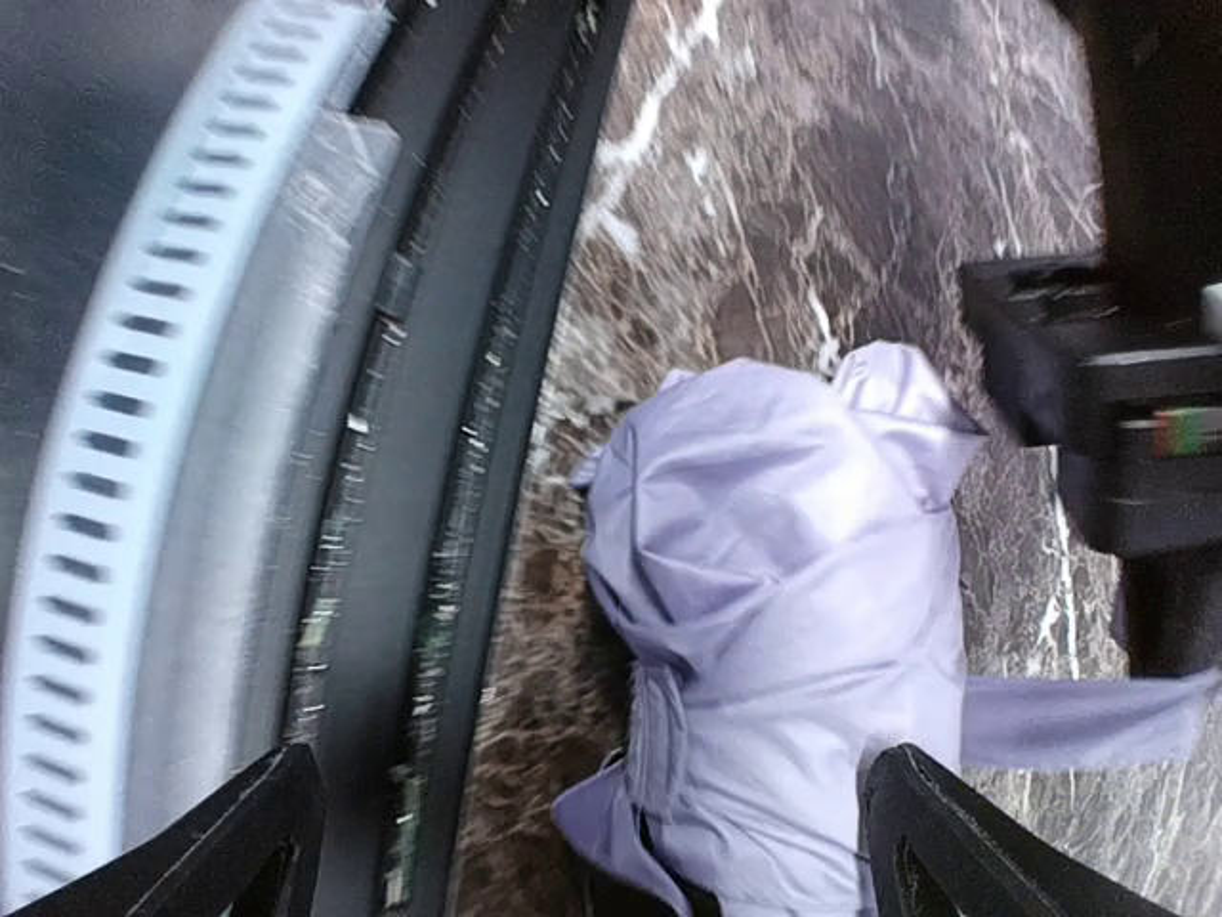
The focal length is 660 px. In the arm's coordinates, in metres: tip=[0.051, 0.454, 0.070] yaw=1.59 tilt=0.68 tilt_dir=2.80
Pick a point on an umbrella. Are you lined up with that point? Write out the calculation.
Umbrella: at (783, 574)
Where the gripper would land if lowered vertically: (526, 716)
Gap right in the picture ≈ 0.030 m
Gap up in the picture ≈ 0.034 m
Picture right, in the arm's axes = (cos(yaw), sin(yaw)) = (cos(1.59), sin(1.59)) = (-0.019, 1.000)
Picture up, in the arm's axes = (-sin(yaw), cos(yaw)) = (-1.000, -0.019)
Move = gap right × picture right + gap up × picture up = 0.030 × (-0.019, 1.000) + 0.034 × (-1.000, -0.019) = (-0.035, 0.029) m
New position = tip + move = (0.051, 0.454) + (-0.035, 0.029) = (0.016, 0.483) m
Distance to move = √((-0.035)² + 0.029²) = 0.045 m
Lined up (within 0.02 m)? 0.045 ≥ 0.02, so no
